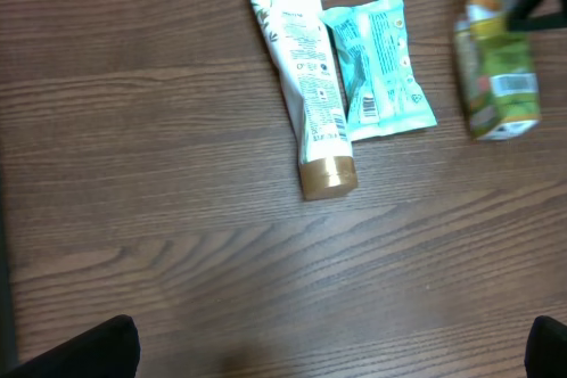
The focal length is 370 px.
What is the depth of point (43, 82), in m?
0.333
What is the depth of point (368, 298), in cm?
34.4
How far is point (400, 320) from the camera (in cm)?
34.5
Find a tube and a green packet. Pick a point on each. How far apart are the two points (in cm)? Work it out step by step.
Tube: pixel (293, 27), depth ~ 32.9 cm
Green packet: pixel (388, 112), depth ~ 34.1 cm
Difference in the image plane ~ 11.4 cm
Depth difference = 34.1 - 32.9 = 1.2 cm
Distance = sqrt(difference in the image plane**2 + depth difference**2) = sqrt(11.4**2 + 1.2**2) = 11.5 cm
